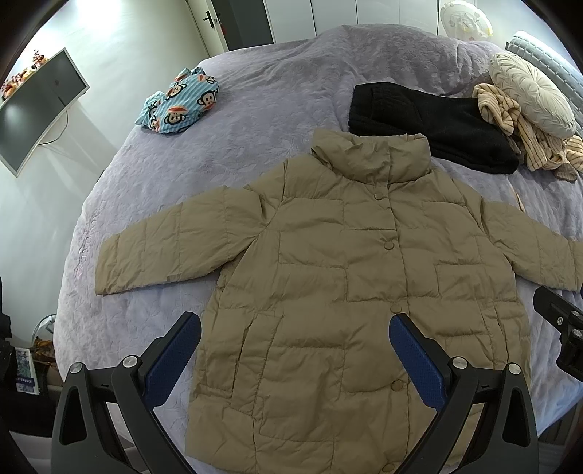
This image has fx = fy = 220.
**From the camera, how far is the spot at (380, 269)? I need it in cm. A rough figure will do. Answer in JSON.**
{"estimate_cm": 29}

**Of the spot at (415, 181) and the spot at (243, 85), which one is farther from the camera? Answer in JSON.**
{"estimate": "spot at (243, 85)"}

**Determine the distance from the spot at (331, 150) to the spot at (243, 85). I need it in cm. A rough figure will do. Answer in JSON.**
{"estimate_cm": 53}

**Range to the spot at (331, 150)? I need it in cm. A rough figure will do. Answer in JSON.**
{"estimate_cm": 36}

